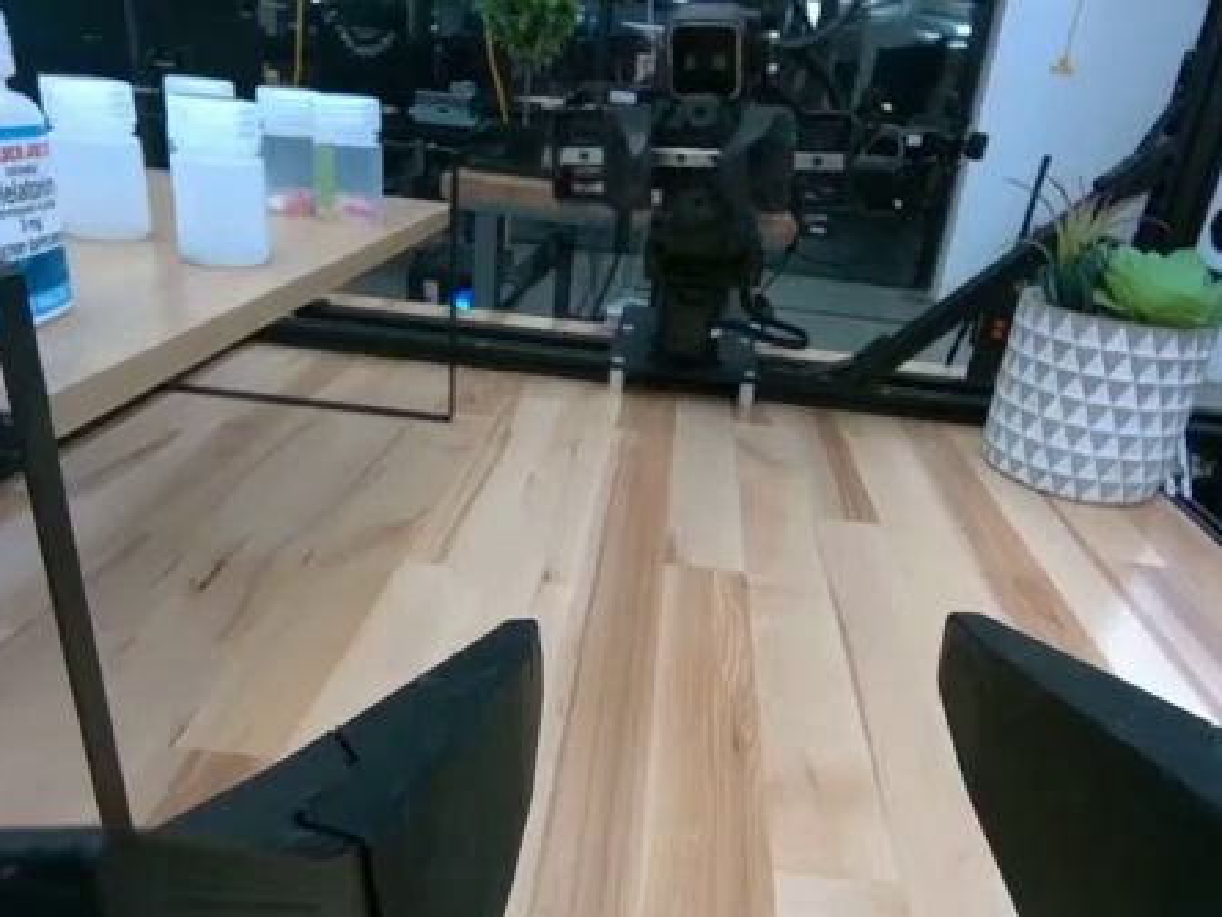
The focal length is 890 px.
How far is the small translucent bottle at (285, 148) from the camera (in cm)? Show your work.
True size: about 5.9 cm
Edge pixels: (284, 212), (287, 89)
Apparent size = sqrt((287 - 284)^2 + (212 - 89)^2) = 123 px
Depth = focal length * true size / apparent size = 890 * 5.9 / 123 = 42.7 cm
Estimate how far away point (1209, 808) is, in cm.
6.2
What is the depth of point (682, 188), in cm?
54.7
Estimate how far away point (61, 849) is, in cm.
3.5
